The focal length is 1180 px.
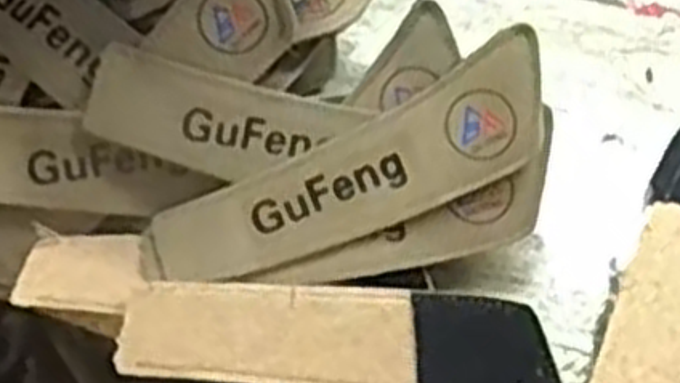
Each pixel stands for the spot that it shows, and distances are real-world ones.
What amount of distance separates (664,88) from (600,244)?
85mm

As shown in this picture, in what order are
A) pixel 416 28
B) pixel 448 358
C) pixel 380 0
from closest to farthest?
1. pixel 448 358
2. pixel 416 28
3. pixel 380 0

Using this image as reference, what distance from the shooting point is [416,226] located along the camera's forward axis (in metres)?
0.42

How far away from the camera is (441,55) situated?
44.1 centimetres

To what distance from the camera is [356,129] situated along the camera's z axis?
17.17 inches

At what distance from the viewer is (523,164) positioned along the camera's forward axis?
42.5 centimetres

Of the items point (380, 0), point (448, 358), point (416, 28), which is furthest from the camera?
point (380, 0)

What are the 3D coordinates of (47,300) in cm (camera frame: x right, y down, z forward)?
(-10.5, 3.9, 43.0)

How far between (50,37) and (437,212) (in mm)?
161

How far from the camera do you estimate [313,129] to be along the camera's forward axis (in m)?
0.44

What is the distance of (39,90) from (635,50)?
24.5 centimetres

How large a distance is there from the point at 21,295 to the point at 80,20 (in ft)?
0.35

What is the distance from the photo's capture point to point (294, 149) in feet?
1.45

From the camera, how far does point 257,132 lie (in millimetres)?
445

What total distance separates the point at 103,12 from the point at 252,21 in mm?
56

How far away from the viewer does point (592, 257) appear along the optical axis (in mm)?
440

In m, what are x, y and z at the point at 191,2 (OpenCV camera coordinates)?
(-0.055, -0.071, 0.449)

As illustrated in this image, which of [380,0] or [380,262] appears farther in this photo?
[380,0]

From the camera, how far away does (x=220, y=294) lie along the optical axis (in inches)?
16.53

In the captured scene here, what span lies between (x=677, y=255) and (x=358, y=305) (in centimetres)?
12.3

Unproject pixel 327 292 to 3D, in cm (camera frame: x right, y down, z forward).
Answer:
(-0.4, 3.6, 42.1)

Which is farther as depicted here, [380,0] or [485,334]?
[380,0]

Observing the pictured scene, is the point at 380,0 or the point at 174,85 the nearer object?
the point at 174,85
